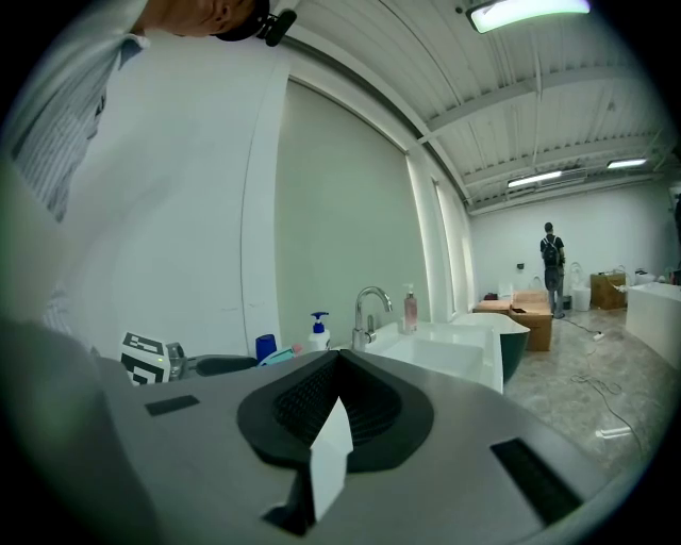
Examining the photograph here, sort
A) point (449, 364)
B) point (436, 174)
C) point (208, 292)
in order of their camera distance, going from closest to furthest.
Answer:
point (208, 292), point (449, 364), point (436, 174)

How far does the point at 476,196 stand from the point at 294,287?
473.5 cm

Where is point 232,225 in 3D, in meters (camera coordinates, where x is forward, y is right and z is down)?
(0.380, -0.296, -0.126)

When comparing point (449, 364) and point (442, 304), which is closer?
point (449, 364)

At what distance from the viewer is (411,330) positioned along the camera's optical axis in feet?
2.440

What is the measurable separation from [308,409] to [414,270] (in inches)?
58.61

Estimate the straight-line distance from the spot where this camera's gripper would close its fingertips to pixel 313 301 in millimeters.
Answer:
625

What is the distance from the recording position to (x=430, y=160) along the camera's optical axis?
185.9 cm

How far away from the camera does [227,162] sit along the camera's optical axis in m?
0.370

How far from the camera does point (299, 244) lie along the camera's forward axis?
2.322ft

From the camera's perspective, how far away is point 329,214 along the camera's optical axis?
84.1cm

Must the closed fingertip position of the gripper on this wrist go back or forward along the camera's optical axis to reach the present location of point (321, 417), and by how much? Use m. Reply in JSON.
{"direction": "back", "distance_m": 0.025}

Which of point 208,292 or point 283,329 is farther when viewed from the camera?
point 283,329

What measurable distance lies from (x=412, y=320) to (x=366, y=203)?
0.802 meters

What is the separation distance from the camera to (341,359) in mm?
100

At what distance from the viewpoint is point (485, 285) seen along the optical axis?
10.683 feet

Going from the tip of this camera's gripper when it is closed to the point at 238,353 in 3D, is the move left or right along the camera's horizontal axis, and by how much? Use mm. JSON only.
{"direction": "left", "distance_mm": 261}

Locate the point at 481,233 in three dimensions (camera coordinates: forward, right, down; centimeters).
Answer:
(331.8, 360.9, -97.3)

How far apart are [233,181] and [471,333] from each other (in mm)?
1116

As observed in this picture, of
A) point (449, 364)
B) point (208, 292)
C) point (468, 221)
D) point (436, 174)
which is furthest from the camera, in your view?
point (468, 221)

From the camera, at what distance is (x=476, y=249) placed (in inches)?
134.85

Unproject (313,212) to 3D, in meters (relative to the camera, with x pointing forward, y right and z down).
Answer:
(0.778, -0.141, -0.298)

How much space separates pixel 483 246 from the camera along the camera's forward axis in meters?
3.297

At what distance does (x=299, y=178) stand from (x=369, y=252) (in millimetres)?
599

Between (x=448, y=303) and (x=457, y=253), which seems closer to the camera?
(x=448, y=303)

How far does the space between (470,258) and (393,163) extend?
8.610 feet

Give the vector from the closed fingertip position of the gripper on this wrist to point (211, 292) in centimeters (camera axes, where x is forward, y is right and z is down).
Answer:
(22.9, -31.7, -0.1)
